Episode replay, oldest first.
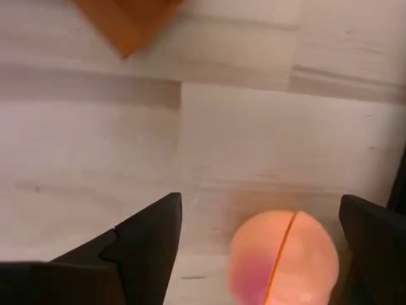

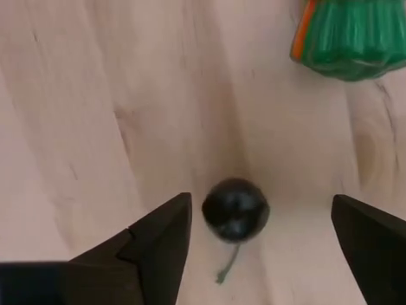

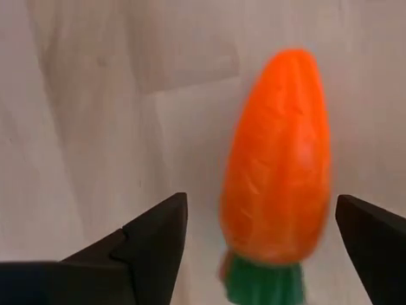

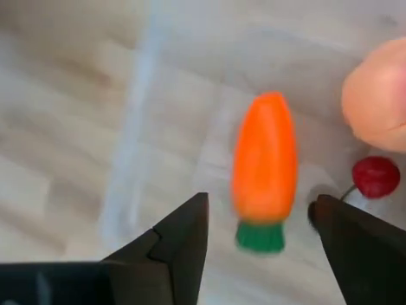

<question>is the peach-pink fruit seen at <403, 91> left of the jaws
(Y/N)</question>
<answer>N</answer>
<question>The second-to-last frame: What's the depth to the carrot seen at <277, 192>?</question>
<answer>Looks like 91 millimeters.</answer>
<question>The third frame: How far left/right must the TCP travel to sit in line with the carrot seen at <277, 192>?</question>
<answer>About 4 millimeters to the right, I think.</answer>
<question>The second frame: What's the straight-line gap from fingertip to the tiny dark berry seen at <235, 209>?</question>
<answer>The tiny dark berry seen at <235, 209> is 10 millimeters away.</answer>
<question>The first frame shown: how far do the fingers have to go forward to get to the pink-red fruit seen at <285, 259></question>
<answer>Looks like 8 millimeters.</answer>
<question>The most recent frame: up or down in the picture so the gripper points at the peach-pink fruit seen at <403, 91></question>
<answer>In the picture, up.</answer>
